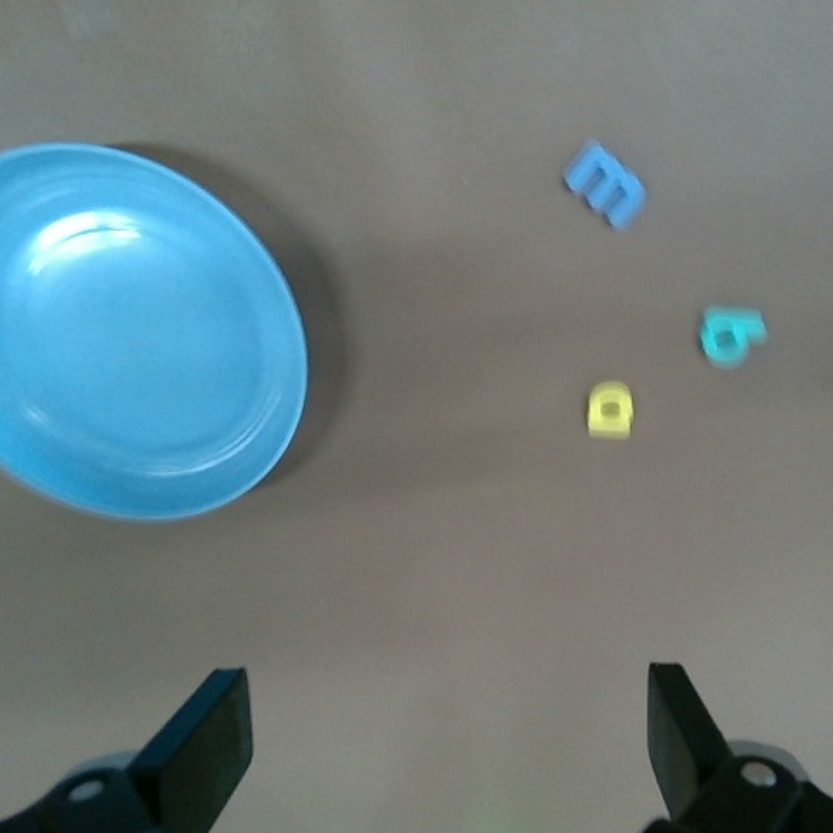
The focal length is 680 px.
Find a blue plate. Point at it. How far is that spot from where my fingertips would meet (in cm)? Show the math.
Where the fingertips would meet: at (452, 678), depth ≈ 16.4 cm
Blue plate: at (110, 332), depth ≈ 35.9 cm
Ahead = object depth - fingertip depth = 35.9 - 16.4 = 19.5 cm
Right of the fingertips ≈ -19.7 cm
Down from the fingertips ≈ -11.2 cm
Total distance = sqrt(ahead^2 + right^2 + down^2) = sqrt(19.5^2 + (-19.7)^2 + (-11.2)^2) = 29.9 cm
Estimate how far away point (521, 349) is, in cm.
37.1
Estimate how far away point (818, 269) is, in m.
0.35
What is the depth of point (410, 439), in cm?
39.1
